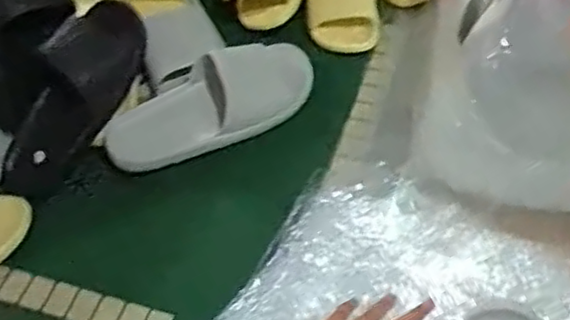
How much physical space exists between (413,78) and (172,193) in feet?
1.159

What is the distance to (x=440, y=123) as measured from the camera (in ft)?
2.817

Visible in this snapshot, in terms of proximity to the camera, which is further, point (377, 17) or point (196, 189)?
point (377, 17)

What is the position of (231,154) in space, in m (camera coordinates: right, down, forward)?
(-0.068, -0.007, 0.879)

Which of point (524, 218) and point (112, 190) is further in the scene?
point (112, 190)

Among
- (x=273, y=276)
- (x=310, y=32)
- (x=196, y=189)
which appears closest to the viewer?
(x=273, y=276)

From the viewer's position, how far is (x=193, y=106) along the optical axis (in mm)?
887

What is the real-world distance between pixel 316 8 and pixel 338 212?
33.0 cm

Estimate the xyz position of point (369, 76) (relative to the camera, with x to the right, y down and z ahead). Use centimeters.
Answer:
(11.7, -11.5, 93.6)

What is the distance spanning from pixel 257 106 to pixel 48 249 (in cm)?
30.3

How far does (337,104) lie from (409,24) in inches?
6.36

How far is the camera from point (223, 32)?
1.004m

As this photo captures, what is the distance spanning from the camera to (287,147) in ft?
2.881

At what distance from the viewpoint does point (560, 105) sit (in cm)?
84.7

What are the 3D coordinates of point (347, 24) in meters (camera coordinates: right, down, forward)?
(0.088, -0.190, 0.961)

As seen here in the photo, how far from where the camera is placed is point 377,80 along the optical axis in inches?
36.70

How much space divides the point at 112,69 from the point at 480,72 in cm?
46.7

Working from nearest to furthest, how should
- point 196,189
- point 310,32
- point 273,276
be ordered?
point 273,276, point 196,189, point 310,32

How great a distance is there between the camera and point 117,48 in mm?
847

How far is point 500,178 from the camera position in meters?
0.791

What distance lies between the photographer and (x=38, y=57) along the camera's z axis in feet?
2.883

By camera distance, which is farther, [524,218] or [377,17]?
[377,17]

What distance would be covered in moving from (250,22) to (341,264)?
0.411m
